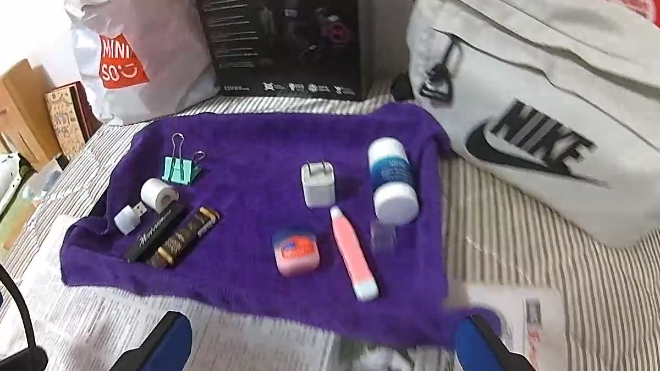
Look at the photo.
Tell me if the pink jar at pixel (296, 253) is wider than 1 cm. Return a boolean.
true

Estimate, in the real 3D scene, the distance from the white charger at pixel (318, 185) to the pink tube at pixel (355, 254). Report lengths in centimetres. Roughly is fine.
about 7 cm

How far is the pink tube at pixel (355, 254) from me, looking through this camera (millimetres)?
about 258 mm

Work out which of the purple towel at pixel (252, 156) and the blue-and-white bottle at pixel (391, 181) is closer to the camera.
the blue-and-white bottle

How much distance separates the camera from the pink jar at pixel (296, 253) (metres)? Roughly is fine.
about 0.25 m

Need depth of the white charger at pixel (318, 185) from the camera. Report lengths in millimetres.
about 289 mm

